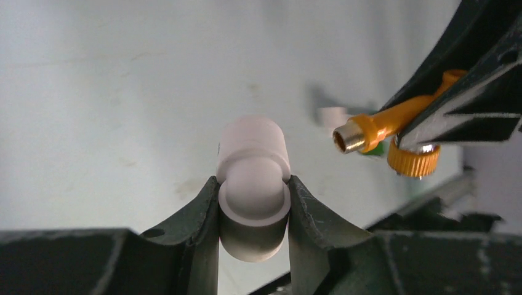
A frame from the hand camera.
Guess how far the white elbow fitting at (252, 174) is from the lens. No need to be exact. about 11 centimetres
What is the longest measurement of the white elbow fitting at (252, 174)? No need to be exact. about 7 centimetres
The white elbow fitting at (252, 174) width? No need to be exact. about 3 centimetres
